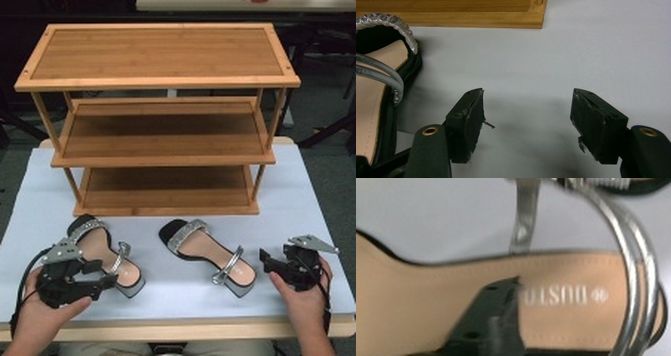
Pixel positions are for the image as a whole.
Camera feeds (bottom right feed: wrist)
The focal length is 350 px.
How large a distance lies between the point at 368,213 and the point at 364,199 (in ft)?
0.040

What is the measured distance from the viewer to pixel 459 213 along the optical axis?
0.780ft

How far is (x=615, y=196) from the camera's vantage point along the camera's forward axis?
257mm

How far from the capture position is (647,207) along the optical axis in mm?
253

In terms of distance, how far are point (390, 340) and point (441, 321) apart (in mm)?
25

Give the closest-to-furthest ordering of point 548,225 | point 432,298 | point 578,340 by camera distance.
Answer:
point 578,340
point 432,298
point 548,225

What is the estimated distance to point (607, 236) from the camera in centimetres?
23.5

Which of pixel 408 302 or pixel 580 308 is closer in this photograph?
pixel 580 308

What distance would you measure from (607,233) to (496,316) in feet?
0.566

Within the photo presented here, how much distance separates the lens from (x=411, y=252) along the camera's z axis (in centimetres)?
21.9

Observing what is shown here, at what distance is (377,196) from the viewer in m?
0.241

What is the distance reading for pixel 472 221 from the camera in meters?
0.235

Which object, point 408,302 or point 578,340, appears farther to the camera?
point 408,302

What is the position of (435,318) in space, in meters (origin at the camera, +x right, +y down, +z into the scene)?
(-0.036, 0.025, 0.174)

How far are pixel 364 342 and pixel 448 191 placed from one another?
0.382ft

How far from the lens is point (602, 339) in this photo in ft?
0.434

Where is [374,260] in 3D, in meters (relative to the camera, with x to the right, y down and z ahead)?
(-0.070, -0.003, 0.195)
